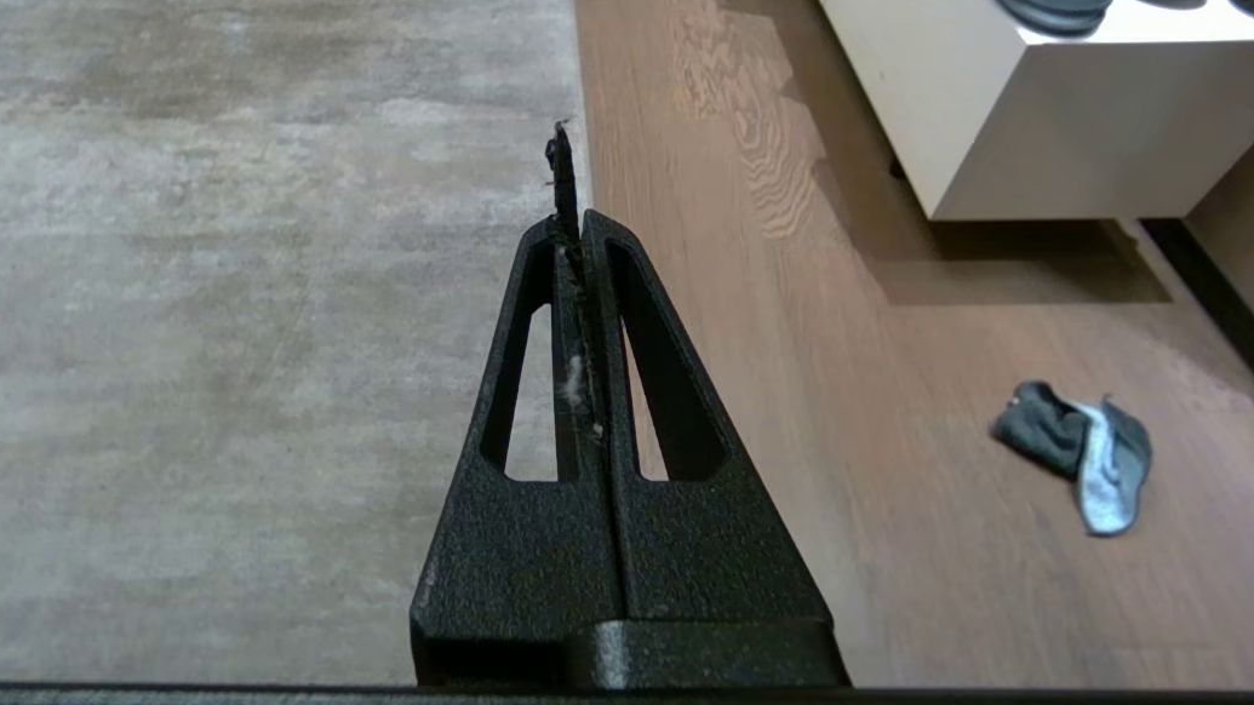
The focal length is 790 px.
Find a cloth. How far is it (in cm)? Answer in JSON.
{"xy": [1082, 440], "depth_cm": 97.5}
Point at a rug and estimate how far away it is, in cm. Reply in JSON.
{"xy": [145, 210], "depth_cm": 128.1}
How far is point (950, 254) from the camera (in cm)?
122.5
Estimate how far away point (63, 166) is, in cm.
135.0
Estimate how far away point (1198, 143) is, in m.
1.025
